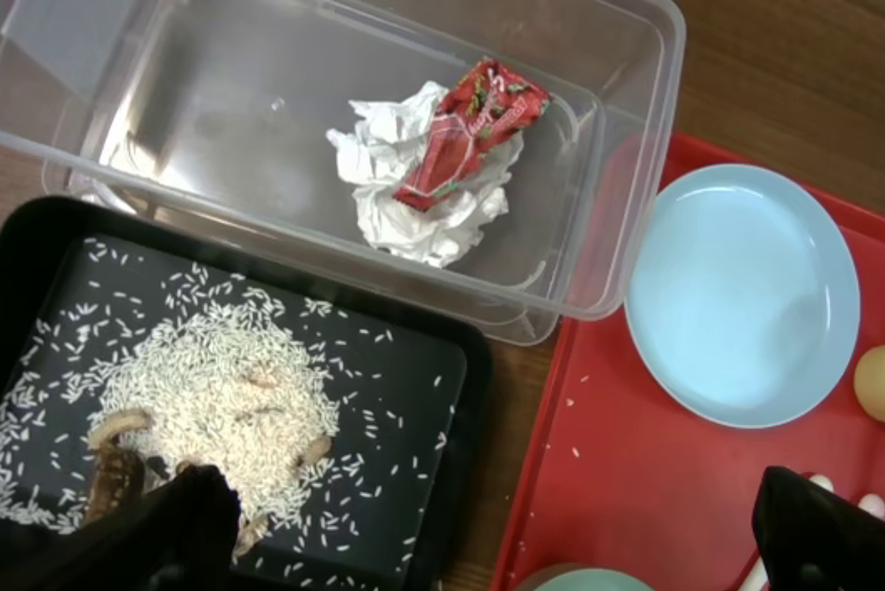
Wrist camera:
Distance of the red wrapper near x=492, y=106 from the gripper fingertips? about 29.6 centimetres
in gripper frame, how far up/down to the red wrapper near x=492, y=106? 3.3 centimetres up
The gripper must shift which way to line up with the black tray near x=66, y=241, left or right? left
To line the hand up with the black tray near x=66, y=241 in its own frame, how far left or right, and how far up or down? 24.8 centimetres left, then 3.3 centimetres down
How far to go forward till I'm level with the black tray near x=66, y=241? about 22.2 centimetres
